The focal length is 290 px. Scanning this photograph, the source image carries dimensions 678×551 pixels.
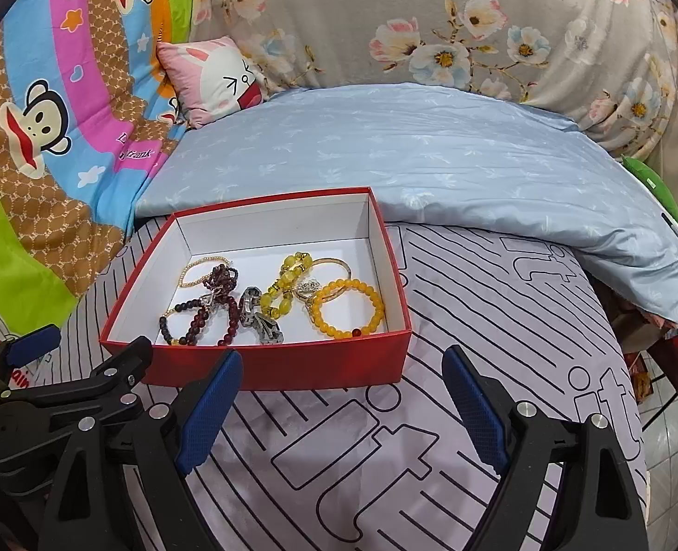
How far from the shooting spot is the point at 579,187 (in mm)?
372

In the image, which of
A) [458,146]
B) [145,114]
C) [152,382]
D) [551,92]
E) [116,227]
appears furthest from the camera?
[551,92]

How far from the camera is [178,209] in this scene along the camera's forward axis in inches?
14.88

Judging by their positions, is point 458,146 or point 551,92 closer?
point 458,146

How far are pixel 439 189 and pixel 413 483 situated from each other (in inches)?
12.53

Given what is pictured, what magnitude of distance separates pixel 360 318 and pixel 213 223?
0.195m

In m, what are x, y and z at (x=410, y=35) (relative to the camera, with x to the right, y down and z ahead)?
(0.238, -0.811, 0.693)

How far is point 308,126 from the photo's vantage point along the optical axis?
578 millimetres

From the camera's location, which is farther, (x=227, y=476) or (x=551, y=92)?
(x=551, y=92)

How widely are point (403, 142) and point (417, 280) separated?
12.69 inches

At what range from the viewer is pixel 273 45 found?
784 mm

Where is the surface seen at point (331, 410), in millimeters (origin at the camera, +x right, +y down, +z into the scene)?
(-6, 96, 187)

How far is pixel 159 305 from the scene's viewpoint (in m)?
0.251

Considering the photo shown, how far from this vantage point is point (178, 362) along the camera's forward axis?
168 millimetres

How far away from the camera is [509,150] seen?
0.474 m

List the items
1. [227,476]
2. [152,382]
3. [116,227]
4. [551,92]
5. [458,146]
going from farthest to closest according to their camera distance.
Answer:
[551,92], [458,146], [116,227], [152,382], [227,476]

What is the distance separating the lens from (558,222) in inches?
11.47

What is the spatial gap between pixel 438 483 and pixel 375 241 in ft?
0.706

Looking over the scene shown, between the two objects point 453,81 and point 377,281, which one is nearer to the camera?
point 377,281

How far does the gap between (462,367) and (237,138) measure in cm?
64.5

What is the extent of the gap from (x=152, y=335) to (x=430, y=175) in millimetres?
389

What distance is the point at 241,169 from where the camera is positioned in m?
0.423

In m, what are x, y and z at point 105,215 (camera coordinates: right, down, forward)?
(-0.408, -0.105, 0.371)
